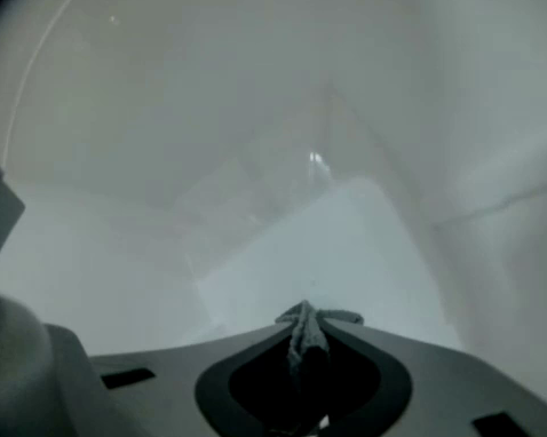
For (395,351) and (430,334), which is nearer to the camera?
(395,351)

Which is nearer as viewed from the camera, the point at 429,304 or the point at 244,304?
the point at 429,304

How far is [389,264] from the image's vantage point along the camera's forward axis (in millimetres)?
107

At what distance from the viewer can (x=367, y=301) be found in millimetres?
108

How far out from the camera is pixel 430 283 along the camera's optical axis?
9.1cm

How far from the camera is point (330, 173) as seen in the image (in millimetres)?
136

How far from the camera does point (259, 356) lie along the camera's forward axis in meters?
0.063

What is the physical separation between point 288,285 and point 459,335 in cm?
15.5

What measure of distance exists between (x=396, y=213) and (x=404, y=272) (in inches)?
1.85

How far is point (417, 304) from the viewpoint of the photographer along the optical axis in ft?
0.303

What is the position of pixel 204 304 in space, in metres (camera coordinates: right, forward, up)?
(-0.071, 0.159, -0.083)

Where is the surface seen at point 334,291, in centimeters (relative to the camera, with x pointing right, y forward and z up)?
(4.6, 11.9, -5.6)

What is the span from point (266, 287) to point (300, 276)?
0.105ft

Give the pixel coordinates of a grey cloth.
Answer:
(302, 342)

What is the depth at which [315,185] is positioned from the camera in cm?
14.0

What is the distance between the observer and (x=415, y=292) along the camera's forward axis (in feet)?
0.311

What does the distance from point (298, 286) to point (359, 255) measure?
0.181ft

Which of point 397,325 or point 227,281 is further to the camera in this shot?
point 227,281
